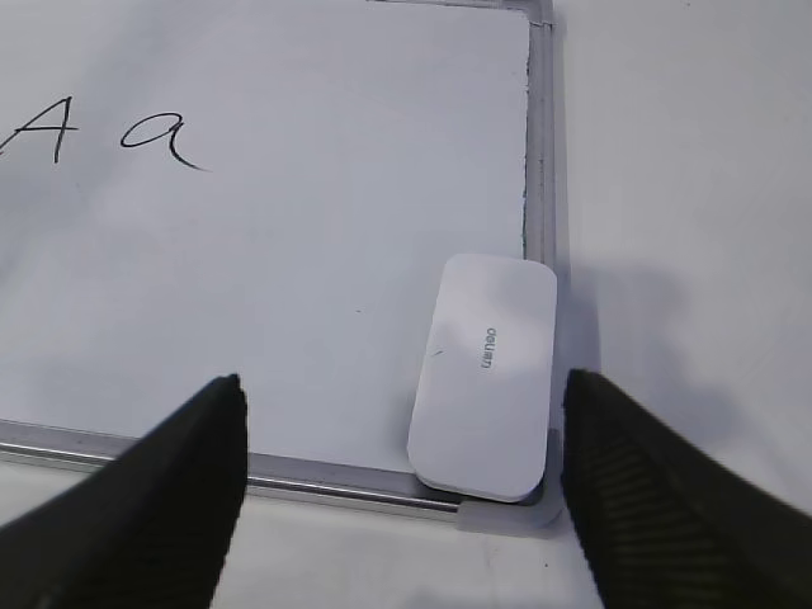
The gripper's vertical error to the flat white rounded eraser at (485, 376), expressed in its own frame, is 0.091 metres down.
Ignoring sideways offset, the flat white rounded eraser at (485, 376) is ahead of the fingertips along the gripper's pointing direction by 0.150 metres.
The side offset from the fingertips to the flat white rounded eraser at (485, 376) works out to 0.042 metres right.
